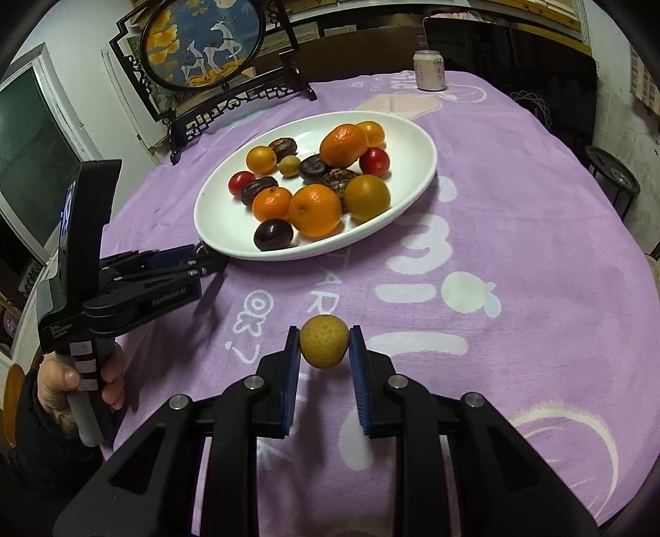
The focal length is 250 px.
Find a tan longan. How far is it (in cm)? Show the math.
Pixel: (325, 341)
Endpoints: (324, 314), (324, 369)
Size in the image = 369 - 314 = 55 px
Real size ~ 2.6 cm
Distance from the camera = focal length * real size / size in the image = 250 * 2.6 / 55 = 11.8 cm
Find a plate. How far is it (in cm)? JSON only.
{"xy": [223, 223], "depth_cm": 24.2}
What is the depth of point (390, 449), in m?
0.11
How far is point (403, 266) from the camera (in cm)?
17.4
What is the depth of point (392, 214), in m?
0.16
